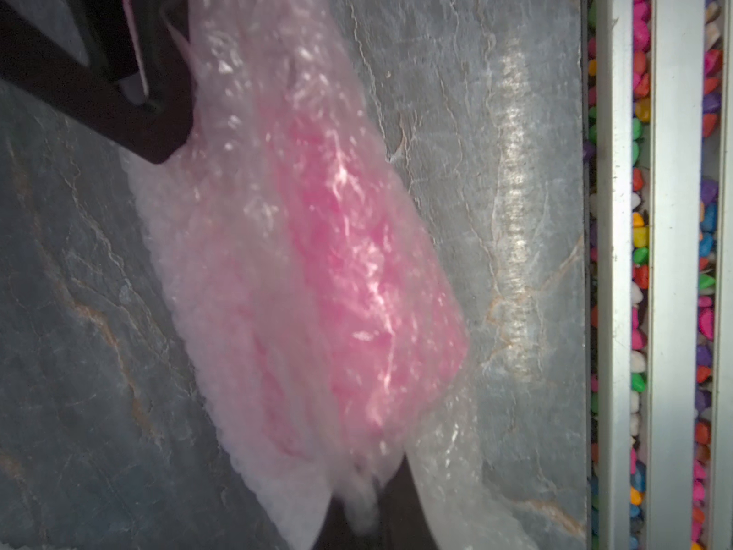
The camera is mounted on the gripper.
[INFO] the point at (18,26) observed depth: 63 millimetres.
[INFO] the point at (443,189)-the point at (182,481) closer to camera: The point at (443,189).
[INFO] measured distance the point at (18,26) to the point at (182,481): 205 millimetres.
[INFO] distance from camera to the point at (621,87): 141 millimetres.
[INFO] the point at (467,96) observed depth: 143 millimetres.
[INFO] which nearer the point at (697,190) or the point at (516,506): The point at (697,190).
